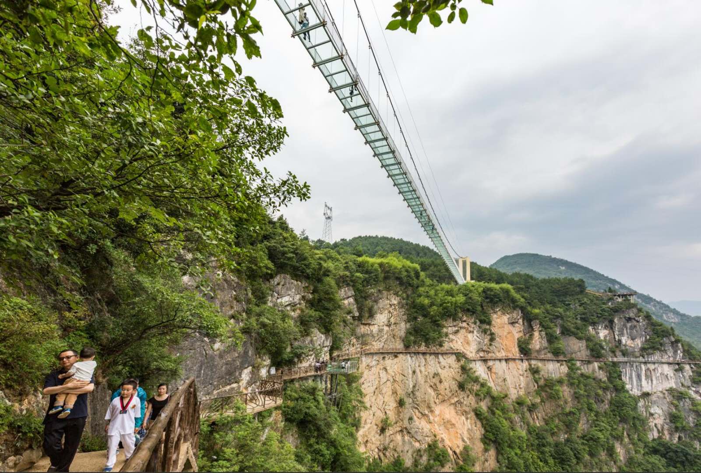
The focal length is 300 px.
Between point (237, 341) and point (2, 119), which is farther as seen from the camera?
point (237, 341)

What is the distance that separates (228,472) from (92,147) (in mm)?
6806

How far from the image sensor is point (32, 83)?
2.04 metres

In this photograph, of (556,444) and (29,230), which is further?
(556,444)

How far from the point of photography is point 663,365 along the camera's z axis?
38625 mm

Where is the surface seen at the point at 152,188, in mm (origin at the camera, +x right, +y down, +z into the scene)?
(-1902, -464, 2836)

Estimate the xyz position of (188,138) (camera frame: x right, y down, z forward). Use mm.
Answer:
(-1705, -1038, 3121)

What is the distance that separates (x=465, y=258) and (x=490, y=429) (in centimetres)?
1761

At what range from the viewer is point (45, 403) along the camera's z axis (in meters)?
4.28

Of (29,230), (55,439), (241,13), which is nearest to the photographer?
(241,13)

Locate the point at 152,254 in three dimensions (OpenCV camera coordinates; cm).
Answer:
(-249, 23, 371)

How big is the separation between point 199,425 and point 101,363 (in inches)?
117

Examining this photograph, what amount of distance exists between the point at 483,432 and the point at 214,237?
28.1 metres

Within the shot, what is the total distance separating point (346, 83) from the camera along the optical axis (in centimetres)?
904

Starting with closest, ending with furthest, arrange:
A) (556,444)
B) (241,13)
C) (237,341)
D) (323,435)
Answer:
1. (241,13)
2. (237,341)
3. (323,435)
4. (556,444)

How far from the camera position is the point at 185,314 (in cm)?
593

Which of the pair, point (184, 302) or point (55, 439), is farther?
point (184, 302)

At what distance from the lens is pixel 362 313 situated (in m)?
23.4

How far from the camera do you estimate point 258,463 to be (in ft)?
25.1

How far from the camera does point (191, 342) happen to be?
959 centimetres

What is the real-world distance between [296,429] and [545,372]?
29629 millimetres

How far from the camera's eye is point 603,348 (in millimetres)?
35844

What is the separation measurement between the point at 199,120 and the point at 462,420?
27.5 m
